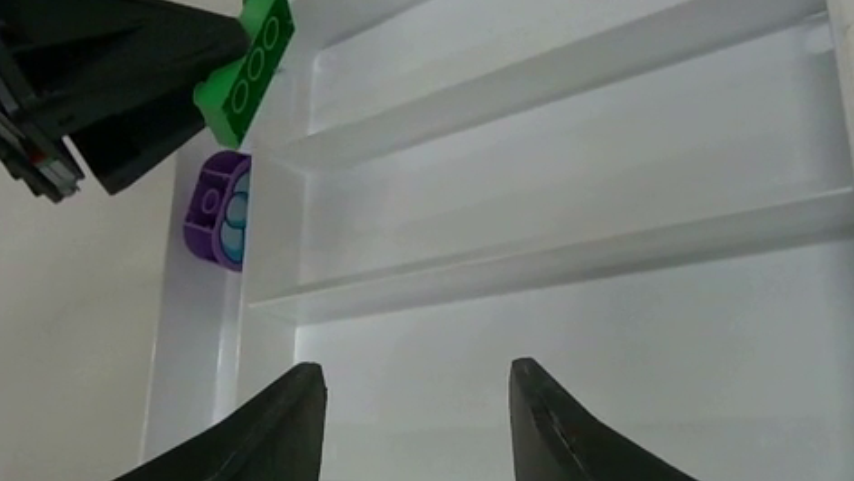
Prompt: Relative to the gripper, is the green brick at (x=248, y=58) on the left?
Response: Yes

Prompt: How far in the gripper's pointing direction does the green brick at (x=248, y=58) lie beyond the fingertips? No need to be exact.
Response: Approx. 0.16 m

